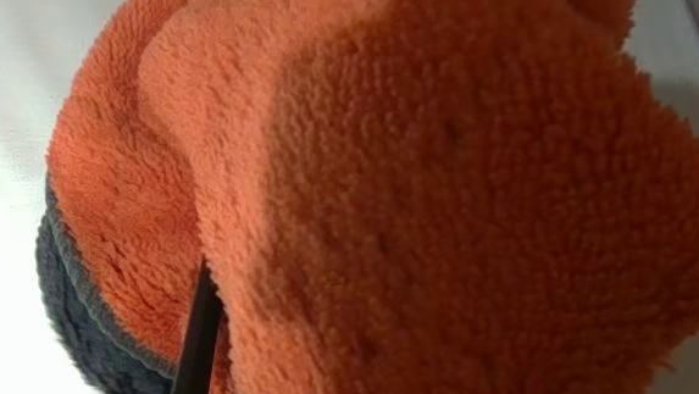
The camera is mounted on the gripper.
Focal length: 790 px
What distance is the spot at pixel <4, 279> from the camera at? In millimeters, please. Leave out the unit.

211

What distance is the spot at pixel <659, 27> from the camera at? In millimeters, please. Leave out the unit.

252

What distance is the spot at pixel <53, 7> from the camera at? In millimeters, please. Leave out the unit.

216

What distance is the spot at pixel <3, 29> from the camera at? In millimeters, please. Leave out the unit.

214

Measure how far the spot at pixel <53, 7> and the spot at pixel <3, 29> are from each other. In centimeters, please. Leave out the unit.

1.5

